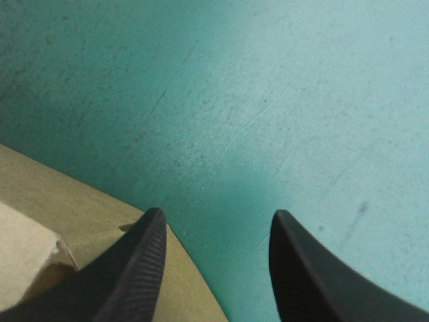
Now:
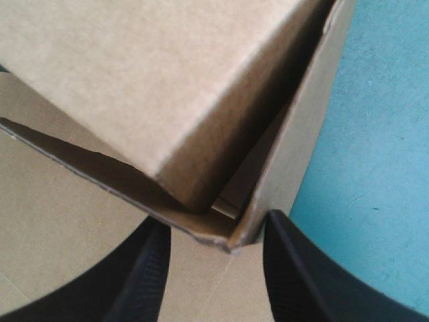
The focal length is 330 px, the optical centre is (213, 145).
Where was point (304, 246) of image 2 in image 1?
on the gripper
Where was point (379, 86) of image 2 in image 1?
[210, 192]
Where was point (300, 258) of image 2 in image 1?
on the gripper
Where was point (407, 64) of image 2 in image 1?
[231, 171]
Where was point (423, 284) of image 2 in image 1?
out of view
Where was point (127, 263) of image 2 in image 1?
on the gripper
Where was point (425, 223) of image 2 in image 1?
[254, 313]
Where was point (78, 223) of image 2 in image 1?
out of view
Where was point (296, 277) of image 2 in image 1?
on the gripper
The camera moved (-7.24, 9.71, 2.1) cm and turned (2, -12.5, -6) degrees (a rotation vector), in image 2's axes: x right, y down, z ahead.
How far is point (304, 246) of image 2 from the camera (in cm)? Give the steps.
In image 1: it moves with the camera, so can't triangulate
Estimated depth ≈ 9.2 cm
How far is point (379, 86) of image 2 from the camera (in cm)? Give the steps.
In image 1: (210, 192)
Lens distortion: small
With the camera's turn undone = (210, 192) rotated by (-2, 12.5, 6) degrees = (277, 208)
Disparity in y = 208 - 86 = 122 px
Pixels from centre = 208 - 145 = 63 px
Depth = (focal length * move down - pixels from centre * move ahead) / disparity = (330 * 9.71 - 63 * 2.1) / 122 = (3204.3 - 132.3) / 122 = 3072 / 122 = 25.2 cm
